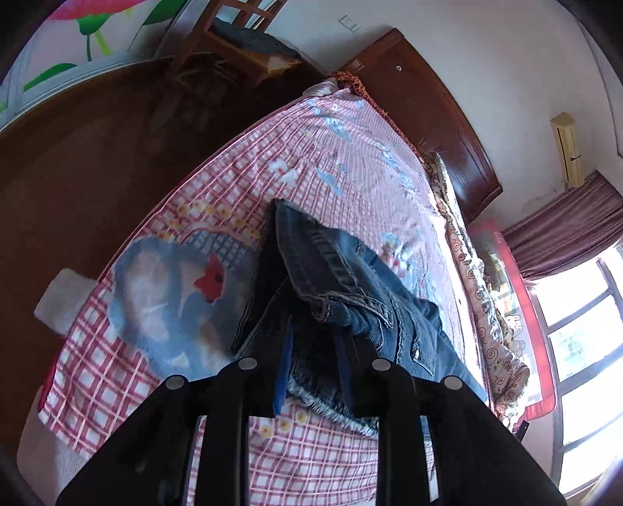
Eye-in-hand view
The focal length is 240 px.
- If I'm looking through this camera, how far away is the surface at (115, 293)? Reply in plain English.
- Along the camera's viewing axis, the surface at (115, 293) is 100 mm out.
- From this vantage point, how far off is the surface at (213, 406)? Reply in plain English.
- The distance between the lens and the surface at (213, 406) is 56 mm.
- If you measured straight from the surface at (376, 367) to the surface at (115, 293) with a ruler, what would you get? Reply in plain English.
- The surface at (115, 293) lies at a distance from the surface at (376, 367) of about 136 mm.
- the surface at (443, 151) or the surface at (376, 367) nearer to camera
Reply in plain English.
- Of the surface at (443, 151) and the surface at (376, 367), the one in front from the camera's view is the surface at (376, 367).
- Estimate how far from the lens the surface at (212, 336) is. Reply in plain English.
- Measured from the camera, the surface at (212, 336) is 137 mm away.
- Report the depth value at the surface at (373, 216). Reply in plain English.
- In this image, the depth of the surface at (373, 216) is roughly 437 mm.
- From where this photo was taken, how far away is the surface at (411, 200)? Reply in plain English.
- From the lens, the surface at (411, 200) is about 817 mm away.
